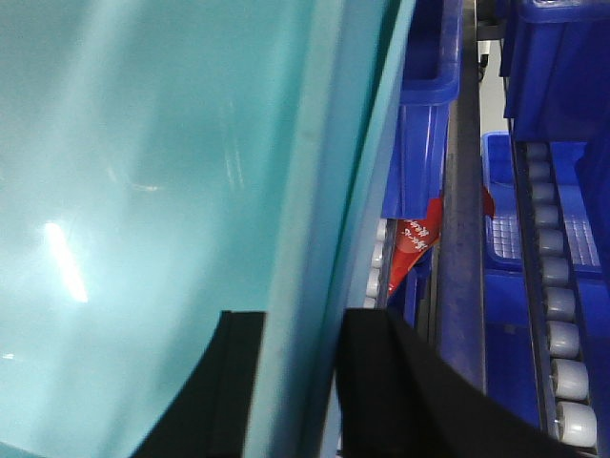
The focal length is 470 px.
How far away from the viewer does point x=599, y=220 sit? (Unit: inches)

Approximately 18.0 inches.

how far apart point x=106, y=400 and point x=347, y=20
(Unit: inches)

Approximately 7.1 inches.

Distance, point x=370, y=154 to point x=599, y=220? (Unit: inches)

Approximately 16.8 inches.

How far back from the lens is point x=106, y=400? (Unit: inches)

Approximately 7.8 inches.

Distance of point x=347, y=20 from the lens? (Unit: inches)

Approximately 4.0 inches.

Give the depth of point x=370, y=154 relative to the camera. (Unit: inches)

Approximately 4.9 inches.

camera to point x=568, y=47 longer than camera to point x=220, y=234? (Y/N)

Y.

